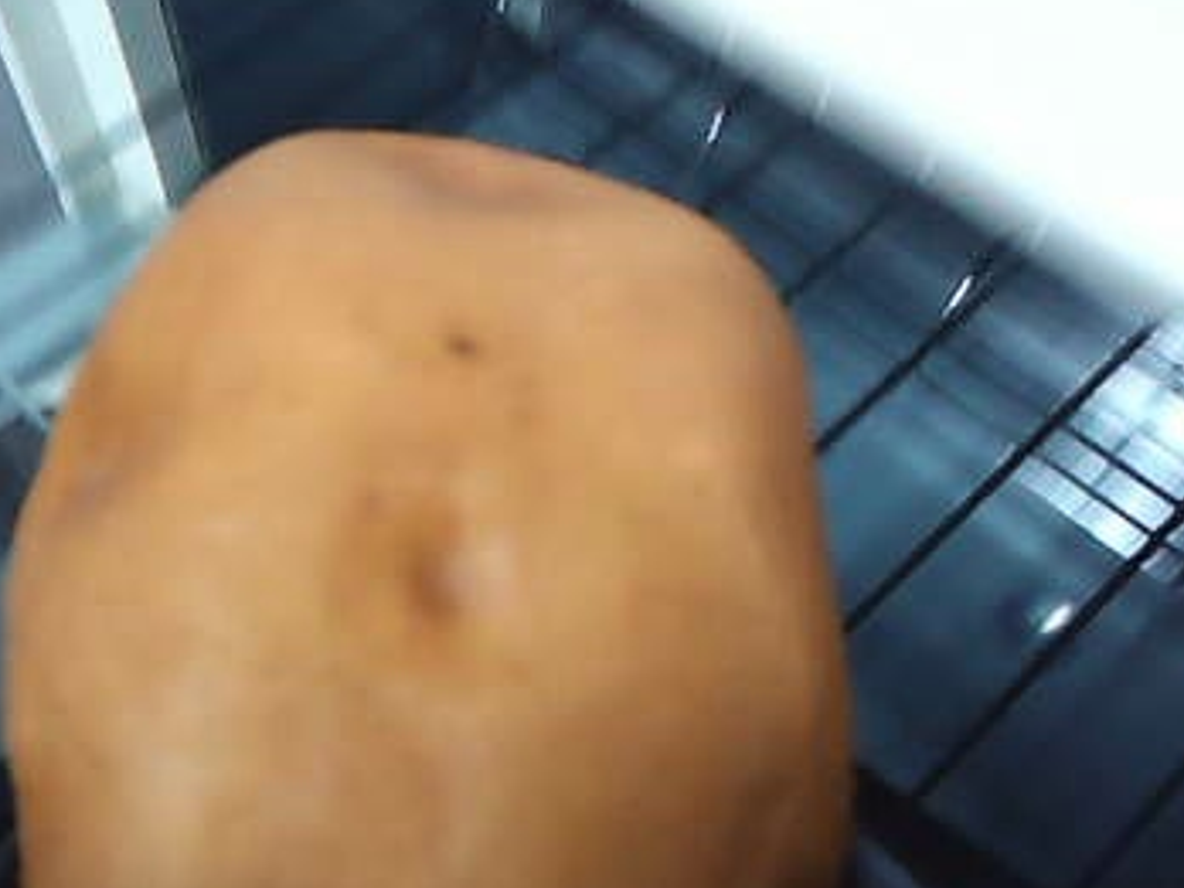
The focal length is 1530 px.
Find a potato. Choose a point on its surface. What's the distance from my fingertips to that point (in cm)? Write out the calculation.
Where the fingertips would meet: at (447, 760), depth ≈ 13.4 cm
Potato: at (423, 712), depth ≈ 8.3 cm
Ahead = object depth − fingertip depth = 8.3 − 13.4 = -5.1 cm
Right of the fingertips ≈ -0.1 cm
Down from the fingertips ≈ -1.2 cm
Straight-line distance = √(ahead² + right² + down²) = √((-5.1)² + (-0.1)² + (-1.2)²) = 5.2 cm
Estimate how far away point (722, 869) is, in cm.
8.9
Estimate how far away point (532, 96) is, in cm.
33.5
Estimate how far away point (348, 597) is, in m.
0.085
